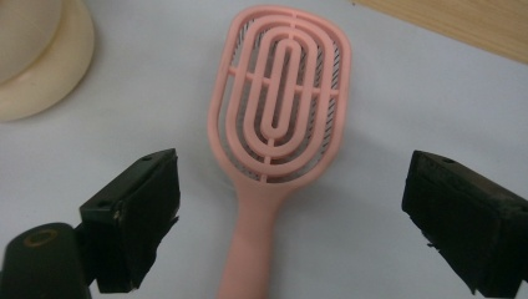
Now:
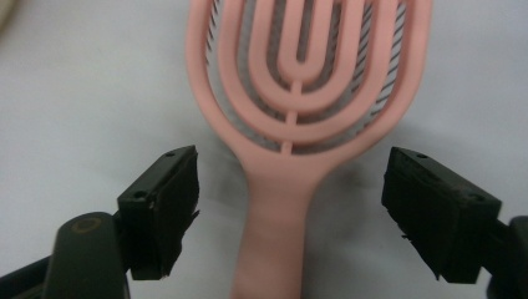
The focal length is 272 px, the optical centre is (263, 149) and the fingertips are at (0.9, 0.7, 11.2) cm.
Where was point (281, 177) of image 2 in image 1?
[259, 197]
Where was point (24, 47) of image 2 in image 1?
[85, 102]
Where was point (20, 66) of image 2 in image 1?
[81, 114]
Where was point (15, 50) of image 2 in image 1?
[79, 103]
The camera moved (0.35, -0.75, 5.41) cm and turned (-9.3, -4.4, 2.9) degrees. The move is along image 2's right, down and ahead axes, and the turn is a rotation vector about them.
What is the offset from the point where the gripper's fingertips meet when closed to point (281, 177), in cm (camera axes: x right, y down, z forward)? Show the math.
Same point in image 1: (259, 197)
Lens distortion: small
With the camera's turn undone = (259, 197) rotated by (9.3, 4.4, -2.9) degrees = (281, 152)
Shift in y = 152 - 177 = -25 px
Pixels from centre = 152 - 149 = 3 px
Depth = (focal length * move down - pixels from centre * move ahead) / shift = (272 * (-0.75) - 3 * 5.41) / (-25) = (-204 - 16.23) / (-25) = -220.23 / (-25) = 8.8 cm
Right of the camera = (x - centre x) * depth / focal length = (281 - 263) * 8.8 / 272 = 0.6 cm
Down from the camera = (y - centre y) * depth / focal length = (177 - 149) * 8.8 / 272 = 0.9 cm
From the fingertips = (right, down, depth) - fingertips = (0.6, 0.9, 8.8) - (0.9, 0.7, 11.2) = (-0.3, 0.2, -2.4) cm
Between the fingers? yes
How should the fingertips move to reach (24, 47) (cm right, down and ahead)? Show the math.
Same point in image 1: (85, 102)
Lens distortion: small
With the camera's turn undone = (85, 102) rotated by (9.3, 4.4, -2.9) degrees = (104, 67)
Shift in x = 104 - 24 = 80 px
Pixels from centre = 104 - 263 = -159 px
Depth = (focal length * move right - pixels from centre * move ahead) / shift = (272 * 0.35 - (-159) * 5.41) / 80 = (95.2 - (-860.19)) / 80 = 955.39 / 80 = 11.9 cm
Right of the camera = (x - centre x) * depth / focal length = (24 - 263) * 11.9 / 272 = -10.5 cm
Down from the camera = (y - centre y) * depth / focal length = (47 - 149) * 11.9 / 272 = -4.5 cm
From the fingertips = (right, down, depth) - fingertips = (-10.5, -4.5, 11.9) - (0.9, 0.7, 11.2) = (-11.4, -5.2, 0.7) cm
Between the fingers? no
